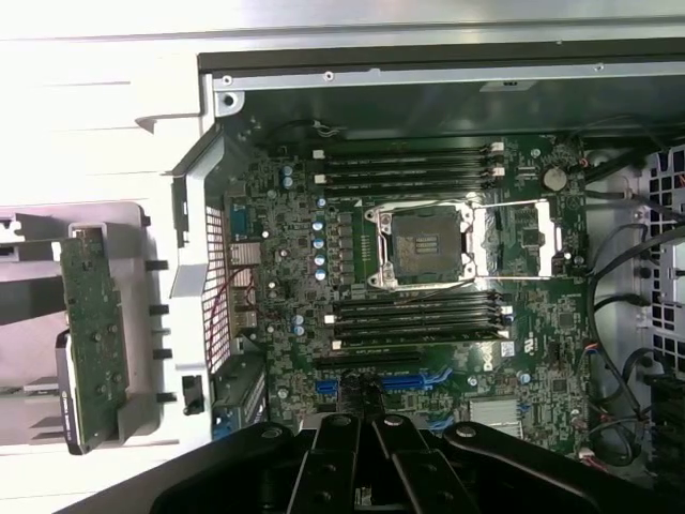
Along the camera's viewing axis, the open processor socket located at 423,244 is 36 centimeters out.
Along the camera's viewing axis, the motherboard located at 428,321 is 36 centimeters out.
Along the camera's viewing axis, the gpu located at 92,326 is 31 centimeters out.
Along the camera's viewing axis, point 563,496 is 8 centimeters out.
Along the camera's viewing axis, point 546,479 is 8 centimeters out.
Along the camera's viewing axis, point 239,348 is 33 centimeters out.
